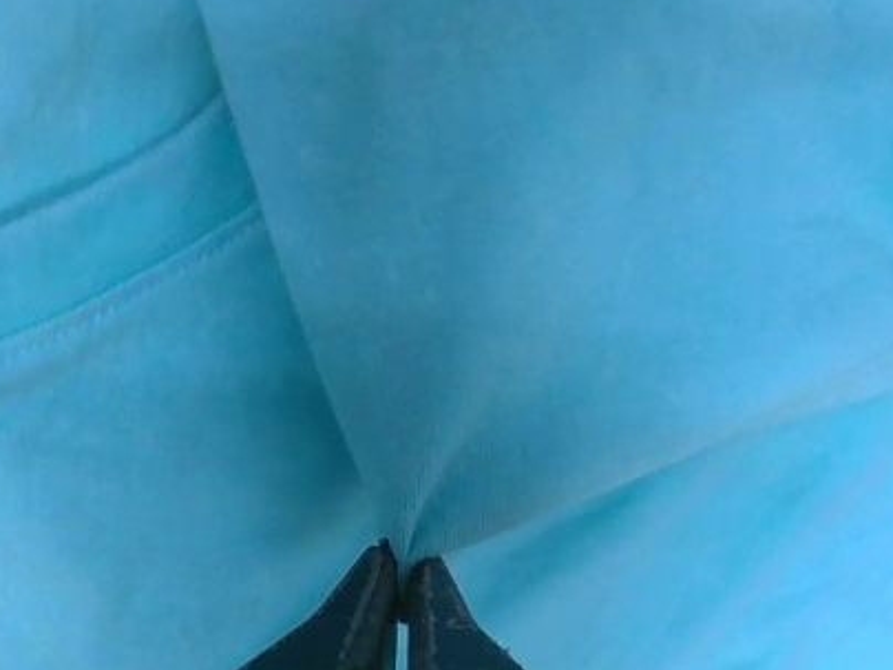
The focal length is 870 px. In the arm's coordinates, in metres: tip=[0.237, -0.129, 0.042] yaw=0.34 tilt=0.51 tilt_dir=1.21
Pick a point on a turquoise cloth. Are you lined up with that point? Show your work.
Turquoise cloth: pixel (571, 262)
Where the gripper would land: (358, 482)
Offset right in the image ≈ 0.038 m
Offset up in the image ≈ 0.046 m
Image right, in the arm's axes = (cos(yaw), sin(yaw)) = (cos(0.34), sin(0.34)) = (0.943, 0.333)
Image up, in the arm's axes = (-sin(yaw), cos(yaw)) = (-0.333, 0.943)
Move = offset right * image right + offset up * image up = 0.038 * (0.943, 0.333) + 0.046 * (-0.333, 0.943) = (0.021, 0.056) m
Target = tip + move = (0.237, -0.129) + (0.021, 0.056) = (0.258, -0.073) m
Length of the move = sqrt(0.021^2 + 0.056^2) = 0.060 m
Lined up (within 0.02 m)? 0.060 >= 0.02, so no
